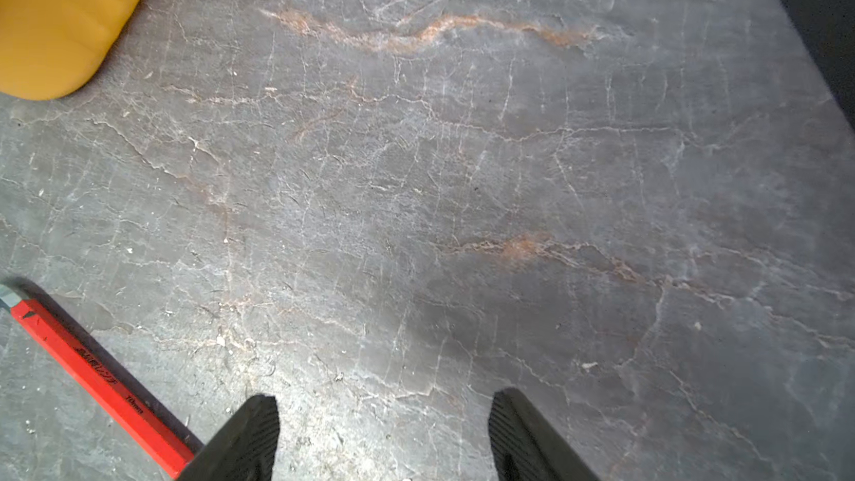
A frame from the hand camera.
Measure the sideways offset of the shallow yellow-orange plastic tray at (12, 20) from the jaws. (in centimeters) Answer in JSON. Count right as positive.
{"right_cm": -17.7}
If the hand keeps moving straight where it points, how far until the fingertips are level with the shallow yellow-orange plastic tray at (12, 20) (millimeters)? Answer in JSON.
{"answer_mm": 122}
